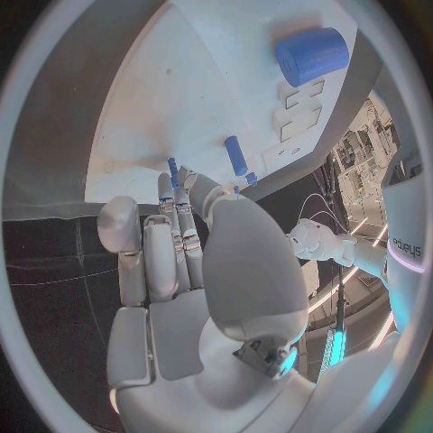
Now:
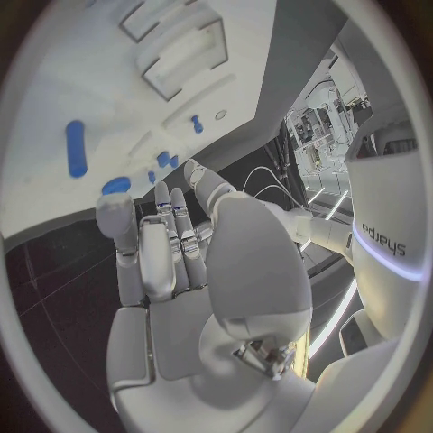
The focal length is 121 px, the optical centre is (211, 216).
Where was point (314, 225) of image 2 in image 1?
[357, 250]
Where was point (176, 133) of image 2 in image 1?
[265, 160]
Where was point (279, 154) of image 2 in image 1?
[325, 181]
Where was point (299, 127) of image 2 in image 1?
[341, 151]
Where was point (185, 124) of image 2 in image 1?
[273, 155]
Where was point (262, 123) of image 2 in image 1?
[316, 154]
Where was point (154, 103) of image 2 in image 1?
[266, 138]
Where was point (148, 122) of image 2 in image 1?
[256, 149]
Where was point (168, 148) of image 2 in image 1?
[255, 170]
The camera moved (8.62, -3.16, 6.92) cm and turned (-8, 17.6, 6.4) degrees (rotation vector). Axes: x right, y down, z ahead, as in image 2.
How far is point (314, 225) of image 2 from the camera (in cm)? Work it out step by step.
In image 1: (357, 250)
Lens distortion: too large to triangulate
Depth ~ 38.4 cm
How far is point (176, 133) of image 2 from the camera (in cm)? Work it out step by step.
In image 1: (265, 160)
Lens distortion: too large to triangulate
Depth ~ 17.5 cm
